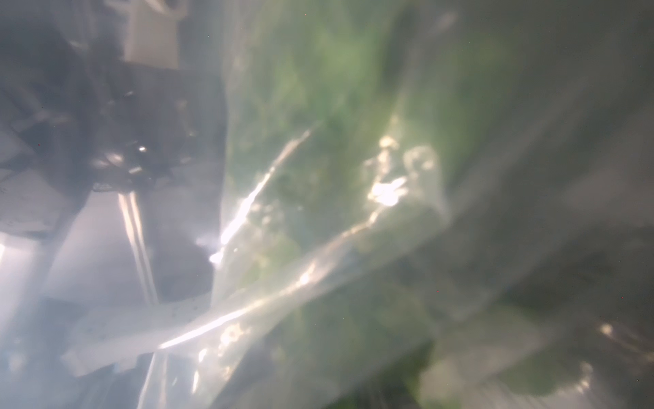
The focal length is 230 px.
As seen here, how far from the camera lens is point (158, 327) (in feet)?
1.135

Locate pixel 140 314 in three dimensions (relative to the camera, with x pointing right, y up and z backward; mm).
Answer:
(-277, -166, -361)

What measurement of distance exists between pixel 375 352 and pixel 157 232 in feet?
2.101

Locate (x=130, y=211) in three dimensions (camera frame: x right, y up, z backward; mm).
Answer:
(-433, -24, -533)

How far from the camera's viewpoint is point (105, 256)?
55.6cm

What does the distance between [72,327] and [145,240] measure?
25.9 cm

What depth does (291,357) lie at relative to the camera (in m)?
0.078

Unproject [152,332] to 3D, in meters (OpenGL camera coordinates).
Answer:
(-0.244, -0.182, -0.339)

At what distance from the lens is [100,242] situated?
1.781 ft

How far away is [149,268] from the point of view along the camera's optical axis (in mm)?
594

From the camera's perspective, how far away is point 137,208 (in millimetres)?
534

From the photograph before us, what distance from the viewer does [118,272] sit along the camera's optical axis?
1.892 feet

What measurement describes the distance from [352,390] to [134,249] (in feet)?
2.244

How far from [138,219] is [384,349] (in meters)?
0.646

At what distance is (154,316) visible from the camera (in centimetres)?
36.0

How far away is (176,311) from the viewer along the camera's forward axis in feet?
1.219

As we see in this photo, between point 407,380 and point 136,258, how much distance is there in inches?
27.76

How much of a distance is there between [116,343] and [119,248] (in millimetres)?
320
